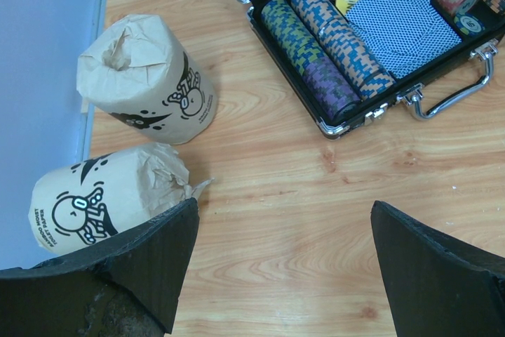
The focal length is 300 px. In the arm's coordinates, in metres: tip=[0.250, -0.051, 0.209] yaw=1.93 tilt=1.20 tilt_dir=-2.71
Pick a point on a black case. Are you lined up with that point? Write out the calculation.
Black case: at (477, 48)
Going straight down, the gripper lands at: (316, 239)
Offset right in the picture ≈ 0.185 m
Offset up in the picture ≈ 0.199 m
Picture right, in the arm's axes = (cos(yaw), sin(yaw)) = (cos(1.93), sin(1.93)) = (-0.352, 0.936)
Picture up, in the arm's axes = (-sin(yaw), cos(yaw)) = (-0.936, -0.352)
Move = offset right × picture right + offset up × picture up = 0.185 × (-0.352, 0.936) + 0.199 × (-0.936, -0.352) = (-0.251, 0.103) m
Target = tip + move = (0.250, -0.051) + (-0.251, 0.103) = (-0.001, 0.052) m
Length of the move = √((-0.251)² + 0.103²) = 0.271 m
Lined up (within 0.02 m)? 0.271 ≥ 0.02, so no
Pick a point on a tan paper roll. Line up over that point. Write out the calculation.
Tan paper roll: at (99, 196)
Going straight down, the gripper lands at: (316, 239)
Offset right in the picture ≈ -0.191 m
Offset up in the picture ≈ 0.032 m
Picture right, in the arm's axes = (cos(yaw), sin(yaw)) = (cos(1.93), sin(1.93)) = (-0.352, 0.936)
Picture up, in the arm's axes = (-sin(yaw), cos(yaw)) = (-0.936, -0.352)
Move = offset right × picture right + offset up × picture up = -0.191 × (-0.352, 0.936) + 0.032 × (-0.936, -0.352) = (0.037, -0.190) m
Target = tip + move = (0.250, -0.051) + (0.037, -0.190) = (0.287, -0.241) m
Length of the move = √(0.037² + (-0.190)²) = 0.194 m
Lined up before the move (within 0.02 m)? 0.194 ≥ 0.02, so no
